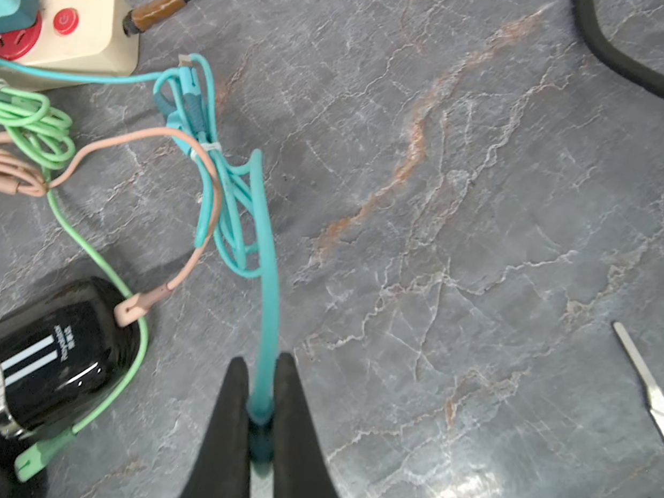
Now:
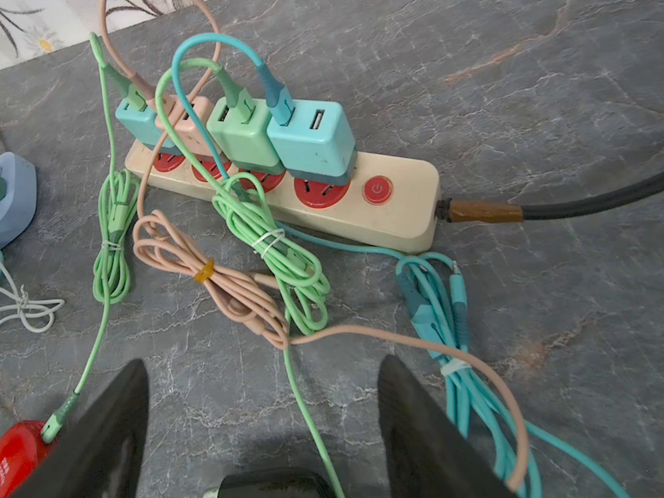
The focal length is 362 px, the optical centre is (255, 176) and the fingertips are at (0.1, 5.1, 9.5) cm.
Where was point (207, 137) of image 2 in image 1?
out of view
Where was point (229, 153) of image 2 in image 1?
out of view
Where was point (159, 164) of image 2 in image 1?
out of view
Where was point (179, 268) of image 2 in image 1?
out of view
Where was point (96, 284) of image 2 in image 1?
out of view
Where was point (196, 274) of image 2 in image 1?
out of view
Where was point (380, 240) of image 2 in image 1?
[82, 66]
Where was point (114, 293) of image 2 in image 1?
out of view
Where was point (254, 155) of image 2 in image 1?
out of view
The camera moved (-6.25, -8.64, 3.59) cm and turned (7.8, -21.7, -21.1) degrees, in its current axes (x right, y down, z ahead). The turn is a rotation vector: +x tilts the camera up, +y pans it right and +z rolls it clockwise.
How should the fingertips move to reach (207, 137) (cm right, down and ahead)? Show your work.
In image 1: out of view, so can't triangulate
Depth ≈ 21.0 cm
Right of the camera ≈ -2.8 cm
Down from the camera ≈ -2.1 cm
From the fingertips = (right, down, depth) - fingertips = (-2.8, -2.1, 21.0) - (0.1, 5.1, 9.5) = (-2.9, -7.2, 11.5) cm
Between the fingers? no
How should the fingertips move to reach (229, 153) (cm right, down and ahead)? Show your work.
In image 1: out of view, so can't triangulate
Depth ≈ 23.6 cm
Right of the camera = (x - centre x) * depth / focal length = (229 - 255) * 23.6 / 362 = -1.7 cm
Down from the camera = (y - centre y) * depth / focal length = (153 - 176) * 23.6 / 362 = -1.5 cm
From the fingertips = (right, down, depth) - fingertips = (-1.7, -1.5, 23.6) - (0.1, 5.1, 9.5) = (-1.8, -6.6, 14.1) cm
Between the fingers? no
